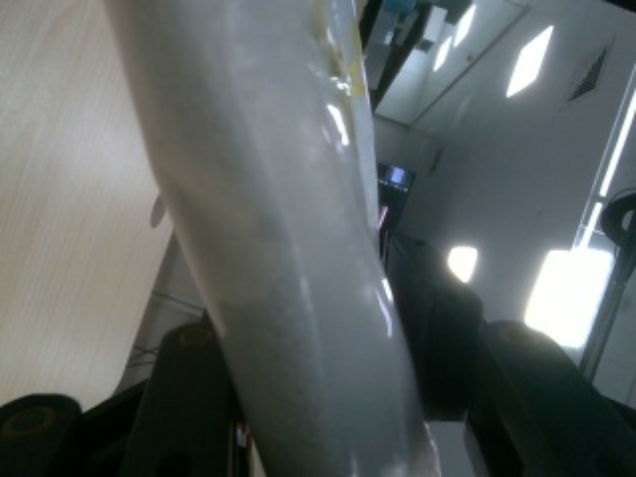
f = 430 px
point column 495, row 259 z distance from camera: 348.3 centimeters.
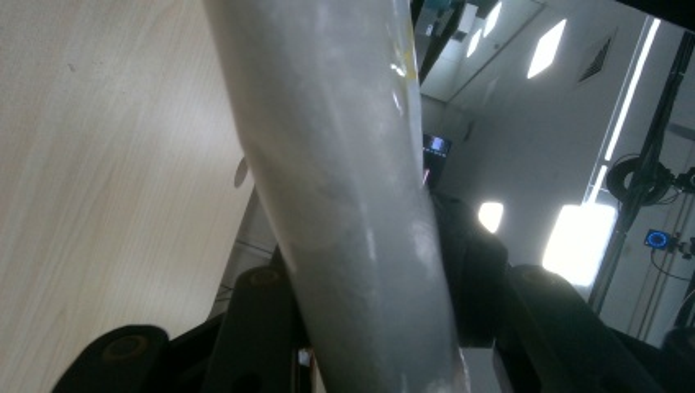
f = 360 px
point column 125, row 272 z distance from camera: 31.8 centimeters.
